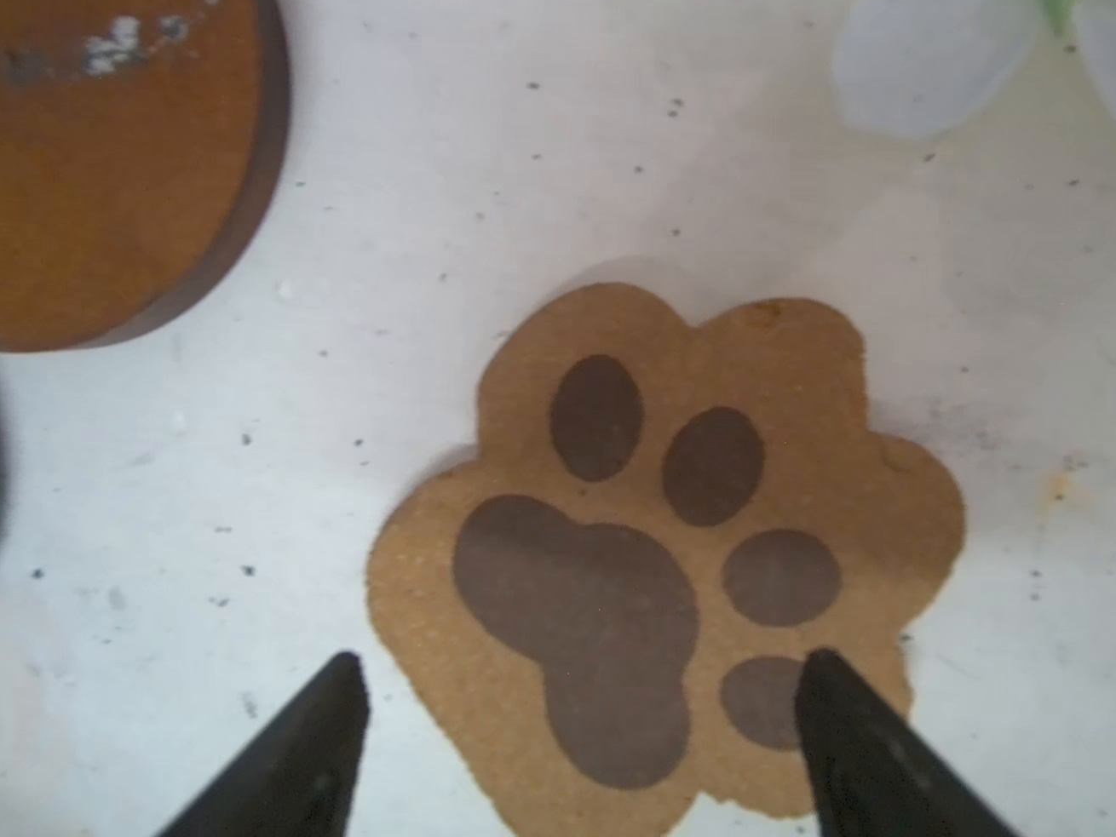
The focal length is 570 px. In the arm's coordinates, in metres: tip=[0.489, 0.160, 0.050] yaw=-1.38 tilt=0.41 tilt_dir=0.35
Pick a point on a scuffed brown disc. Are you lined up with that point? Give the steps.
Scuffed brown disc: pixel (33, 51)
Where the gripper would land: (585, 599)
Gap right in the image ≈ -0.114 m
Gap up in the image ≈ 0.109 m
Image right, in the arm's axes = (cos(yaw), sin(yaw)) = (cos(-1.38), sin(-1.38)) = (0.190, -0.982)
Image up, in the arm's axes = (-sin(yaw), cos(yaw)) = (0.982, 0.190)
Move = gap right · image right + gap up · image up = -0.114 · (0.190, -0.982) + 0.109 · (0.982, 0.190) = (0.085, 0.133) m
Goal = tip + move = (0.489, 0.160) + (0.085, 0.133) = (0.574, 0.293) m
Length of the move = √(0.085² + 0.133²) = 0.158 m
Lined up (within 0.02 m)? 0.158 ≥ 0.02, so no
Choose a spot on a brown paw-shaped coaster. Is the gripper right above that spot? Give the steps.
Brown paw-shaped coaster: pixel (681, 526)
Where the gripper would land: (585, 599)
Gap right in the image ≈ 0.020 m
Gap up in the image ≈ 0.015 m
Image right, in the arm's axes = (cos(yaw), sin(yaw)) = (cos(-1.38), sin(-1.38)) = (0.190, -0.982)
Image up, in the arm's axes = (-sin(yaw), cos(yaw)) = (0.982, 0.190)
Move = gap right · image right + gap up · image up = 0.020 · (0.190, -0.982) + 0.015 · (0.982, 0.190) = (0.019, -0.017) m
Goal = tip + move = (0.489, 0.160) + (0.019, -0.017) = (0.508, 0.143) m
Length of the move = √(0.019² + (-0.017)²) = 0.025 m
Lined up (within 0.02 m)? 0.025 ≥ 0.02, so no
